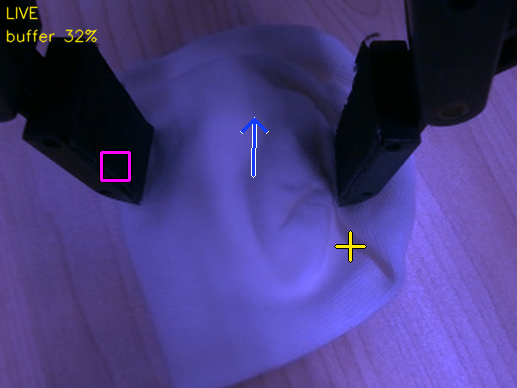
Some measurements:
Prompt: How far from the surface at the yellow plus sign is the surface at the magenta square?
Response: Approx. 6.0 cm

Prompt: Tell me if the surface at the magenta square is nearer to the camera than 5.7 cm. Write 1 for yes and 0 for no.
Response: 0

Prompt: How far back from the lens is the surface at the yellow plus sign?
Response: Approx. 9.0 cm

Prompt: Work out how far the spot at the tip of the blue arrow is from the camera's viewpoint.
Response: Approx. 9.6 cm

